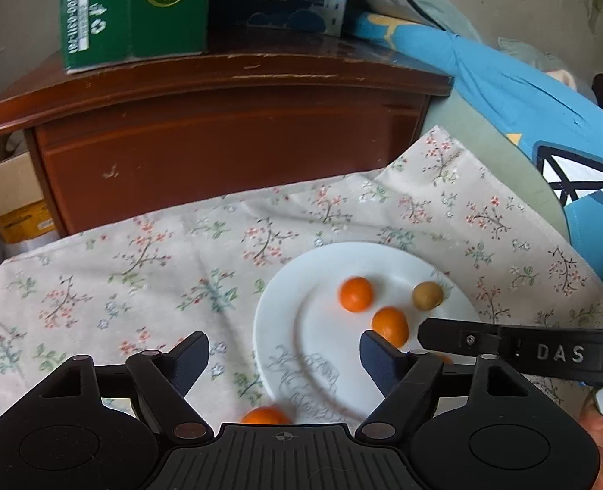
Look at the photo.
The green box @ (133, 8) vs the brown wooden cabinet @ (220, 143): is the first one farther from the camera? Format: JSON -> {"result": false}
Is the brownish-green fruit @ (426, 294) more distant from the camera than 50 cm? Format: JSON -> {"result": false}
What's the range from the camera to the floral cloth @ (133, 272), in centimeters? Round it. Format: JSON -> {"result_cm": 26}
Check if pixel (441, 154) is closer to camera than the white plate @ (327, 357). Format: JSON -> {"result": false}
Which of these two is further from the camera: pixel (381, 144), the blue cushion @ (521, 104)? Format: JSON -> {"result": "pixel (381, 144)"}
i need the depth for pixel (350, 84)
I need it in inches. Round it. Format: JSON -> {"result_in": 11}
